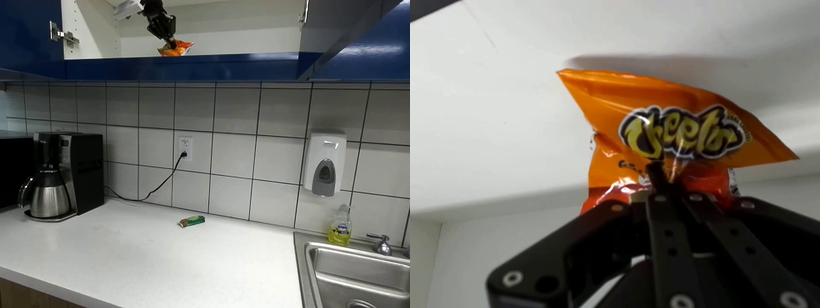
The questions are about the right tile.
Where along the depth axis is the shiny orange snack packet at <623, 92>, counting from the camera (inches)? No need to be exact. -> About 6 inches.
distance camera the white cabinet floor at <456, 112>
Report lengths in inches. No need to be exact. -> About 8 inches.
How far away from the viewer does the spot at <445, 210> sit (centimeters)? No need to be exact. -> About 45 centimeters.
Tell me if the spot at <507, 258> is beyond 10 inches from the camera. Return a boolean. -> True
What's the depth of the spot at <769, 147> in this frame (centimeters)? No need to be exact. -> About 16 centimeters.
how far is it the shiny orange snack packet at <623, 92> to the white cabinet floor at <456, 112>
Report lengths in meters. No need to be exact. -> About 0.12 meters.
